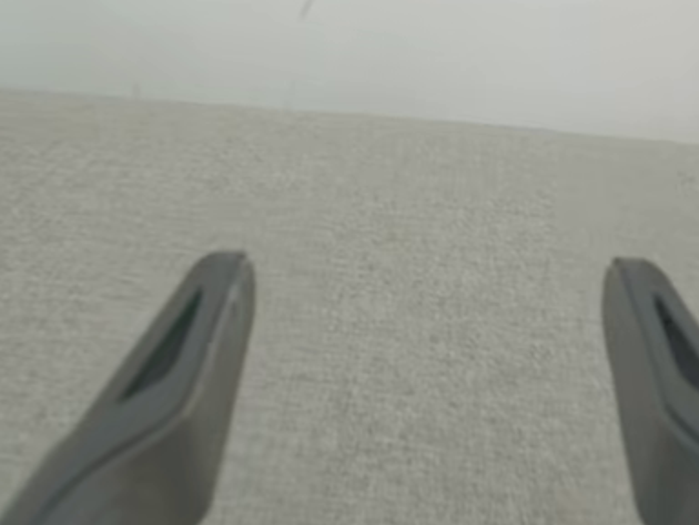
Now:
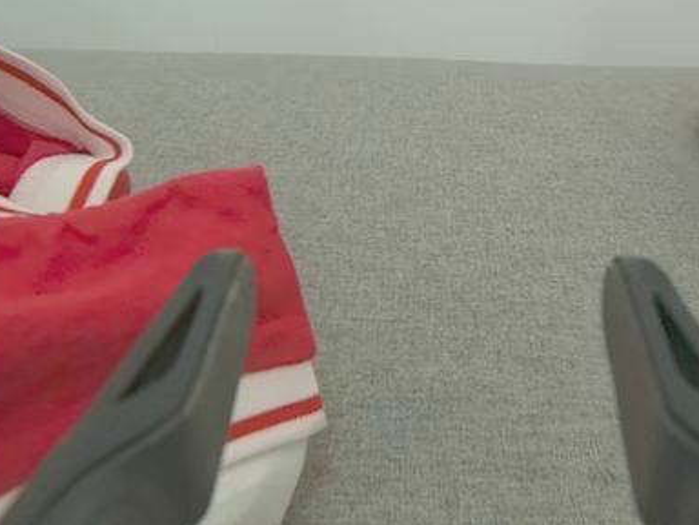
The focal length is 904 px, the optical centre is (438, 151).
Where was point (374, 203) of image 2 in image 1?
[476, 368]
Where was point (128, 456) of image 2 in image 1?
on the gripper
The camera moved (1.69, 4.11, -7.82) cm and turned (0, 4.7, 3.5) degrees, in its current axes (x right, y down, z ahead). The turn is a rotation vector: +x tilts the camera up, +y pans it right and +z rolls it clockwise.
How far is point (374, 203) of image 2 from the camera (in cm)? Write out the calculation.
In image 1: (476, 368)
Lens distortion: small
Corrected for the turn = (476, 368) rotated by (0, -4.7, -3.5) degrees = (415, 367)
Parallax in y = 367 - 203 = 164 px
Pixels from centre = 367 - 151 = 216 px
Depth = (focal length * move down - pixels from centre * move ahead) / parallax = (904 * 4.11 - 216 * (-7.82)) / 164 = (3715.44 - (-1689.12)) / 164 = 5404.56 / 164 = 33.0 cm
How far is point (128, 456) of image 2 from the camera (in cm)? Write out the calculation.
In image 1: it moves with the camera, so can't triangulate
Estimated depth: about 7.9 cm
